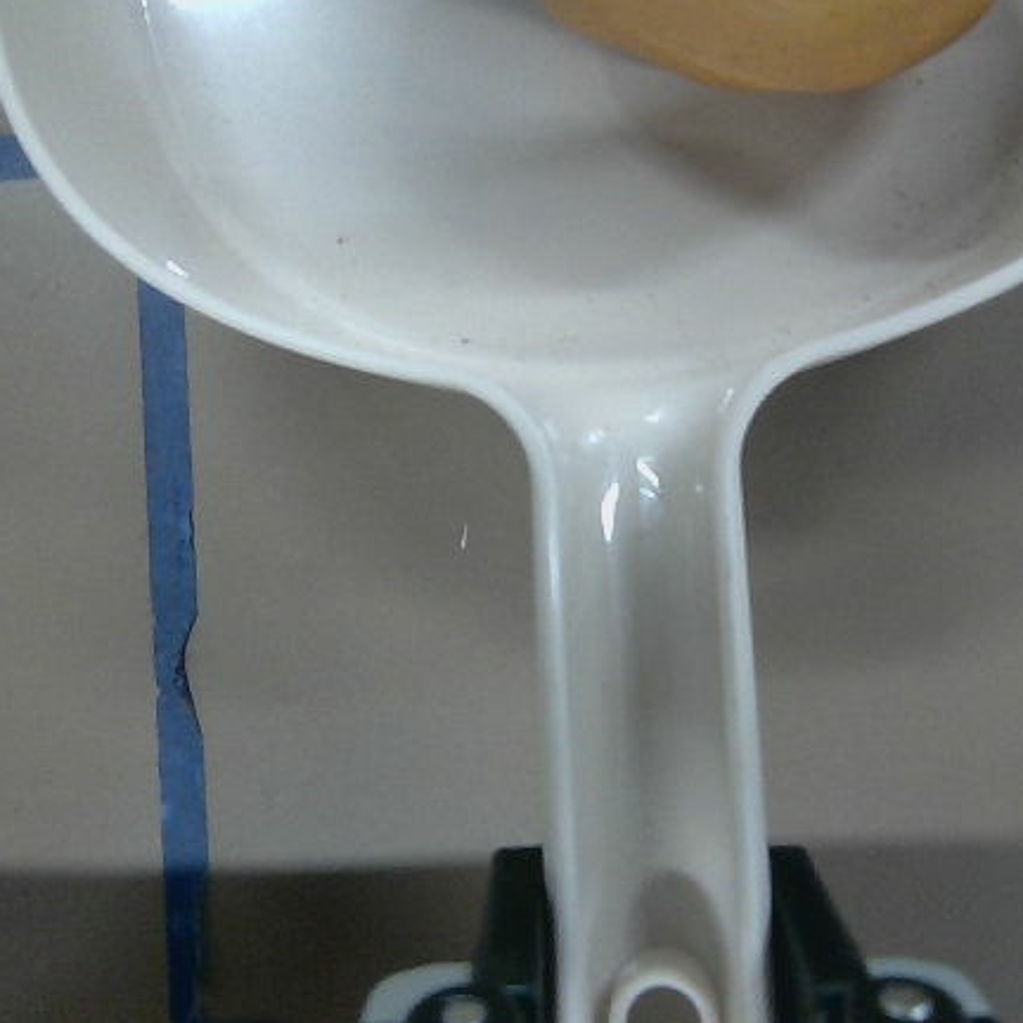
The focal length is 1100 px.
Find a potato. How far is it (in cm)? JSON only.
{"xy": [756, 22], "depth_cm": 19.3}
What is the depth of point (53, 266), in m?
0.240
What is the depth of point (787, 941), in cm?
13.4
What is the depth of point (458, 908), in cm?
23.2
